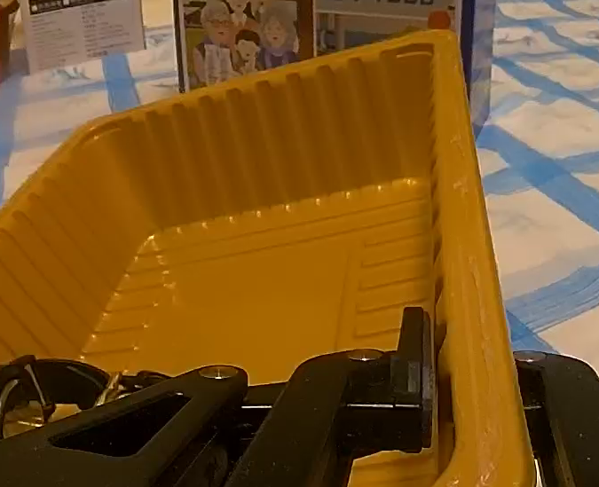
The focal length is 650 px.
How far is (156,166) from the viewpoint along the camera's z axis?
0.350 m

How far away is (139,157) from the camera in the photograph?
35.0cm

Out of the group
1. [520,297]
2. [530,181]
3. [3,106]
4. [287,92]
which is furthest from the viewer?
[3,106]

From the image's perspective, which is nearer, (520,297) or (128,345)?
(128,345)

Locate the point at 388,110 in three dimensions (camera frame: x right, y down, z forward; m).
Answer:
(0.041, -0.062, 0.306)

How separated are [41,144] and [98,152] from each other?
176mm

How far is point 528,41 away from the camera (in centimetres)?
65.9

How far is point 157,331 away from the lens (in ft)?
0.861

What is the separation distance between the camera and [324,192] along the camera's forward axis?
33.2 centimetres

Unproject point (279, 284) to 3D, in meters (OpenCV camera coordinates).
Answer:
(-0.008, 0.016, 0.267)

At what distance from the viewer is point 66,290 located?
268 mm

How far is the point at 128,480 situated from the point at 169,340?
0.192m

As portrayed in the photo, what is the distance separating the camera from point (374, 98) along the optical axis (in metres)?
0.308

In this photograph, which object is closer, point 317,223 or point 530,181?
point 317,223

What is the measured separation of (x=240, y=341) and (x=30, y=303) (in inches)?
3.35

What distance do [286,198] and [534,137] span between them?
0.207m

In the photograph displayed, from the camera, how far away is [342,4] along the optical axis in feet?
1.350

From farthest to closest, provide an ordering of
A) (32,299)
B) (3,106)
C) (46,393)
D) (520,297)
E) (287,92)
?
(3,106) > (287,92) > (520,297) > (32,299) > (46,393)

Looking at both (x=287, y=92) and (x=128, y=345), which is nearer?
(x=128, y=345)

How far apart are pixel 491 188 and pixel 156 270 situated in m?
0.203

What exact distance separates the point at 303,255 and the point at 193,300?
0.050 meters

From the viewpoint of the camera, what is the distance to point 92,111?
1.772 feet

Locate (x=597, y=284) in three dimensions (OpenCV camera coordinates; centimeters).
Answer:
(14.1, 2.2, 29.5)
